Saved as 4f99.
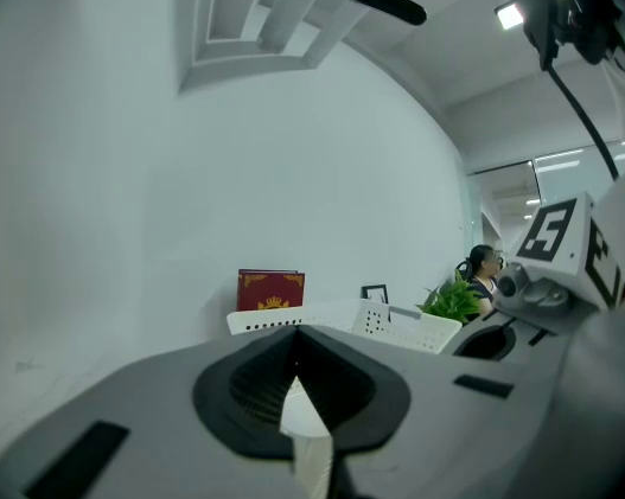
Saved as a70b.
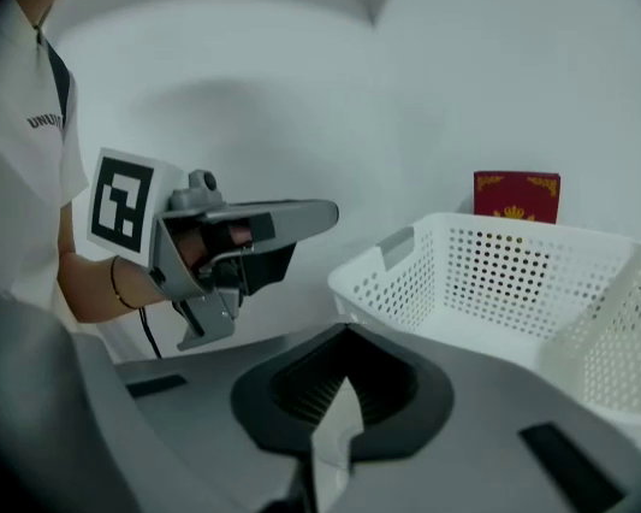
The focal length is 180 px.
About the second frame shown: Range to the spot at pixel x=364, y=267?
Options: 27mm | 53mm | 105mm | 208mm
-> 208mm
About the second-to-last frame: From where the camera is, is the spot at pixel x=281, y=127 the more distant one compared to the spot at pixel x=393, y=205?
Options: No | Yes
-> No
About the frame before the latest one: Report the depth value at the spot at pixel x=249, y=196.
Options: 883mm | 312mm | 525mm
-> 525mm
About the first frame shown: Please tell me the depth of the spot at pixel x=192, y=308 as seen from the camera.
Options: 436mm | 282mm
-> 436mm
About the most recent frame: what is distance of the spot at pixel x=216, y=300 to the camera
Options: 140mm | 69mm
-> 140mm
